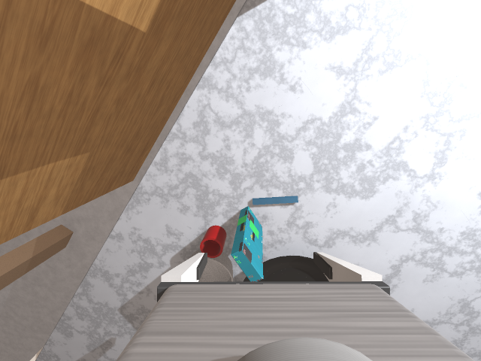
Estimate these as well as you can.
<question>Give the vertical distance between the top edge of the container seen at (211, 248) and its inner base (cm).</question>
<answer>3 cm.</answer>
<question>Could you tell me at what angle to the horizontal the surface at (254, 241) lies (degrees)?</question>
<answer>90 degrees.</answer>
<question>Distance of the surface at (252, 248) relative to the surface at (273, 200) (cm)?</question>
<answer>10 cm.</answer>
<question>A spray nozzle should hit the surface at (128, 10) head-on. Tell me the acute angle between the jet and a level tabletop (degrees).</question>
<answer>0 degrees.</answer>
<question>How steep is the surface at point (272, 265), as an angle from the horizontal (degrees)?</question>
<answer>29 degrees.</answer>
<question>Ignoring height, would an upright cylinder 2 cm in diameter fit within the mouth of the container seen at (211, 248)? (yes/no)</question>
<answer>Yes.</answer>
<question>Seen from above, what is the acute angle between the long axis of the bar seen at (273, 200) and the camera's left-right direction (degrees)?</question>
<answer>6 degrees.</answer>
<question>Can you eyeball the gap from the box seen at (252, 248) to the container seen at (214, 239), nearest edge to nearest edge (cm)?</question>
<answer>4 cm.</answer>
